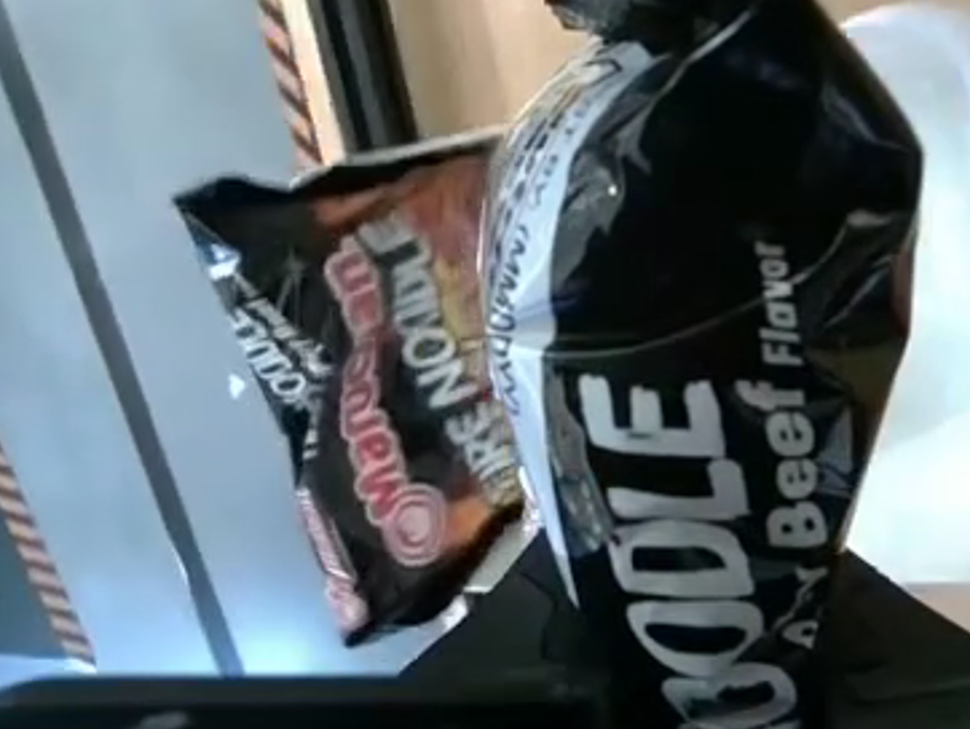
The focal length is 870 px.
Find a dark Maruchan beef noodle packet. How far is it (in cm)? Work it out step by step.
Location: (336, 253)
Endpoints: (332, 166), (413, 623)
Span in pixels = √((413 − 332)² + (623 − 166)²) = 464 px
Real span ≈ 12.9 cm
Depth = focal length × real span ÷ span in pixels = 870 × 12.9 ÷ 464 = 24.2 cm
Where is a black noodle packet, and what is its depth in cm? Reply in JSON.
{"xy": [706, 175], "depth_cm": 6.1}
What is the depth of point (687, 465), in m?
0.062
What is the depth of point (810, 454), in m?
0.062
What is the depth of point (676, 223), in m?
0.061
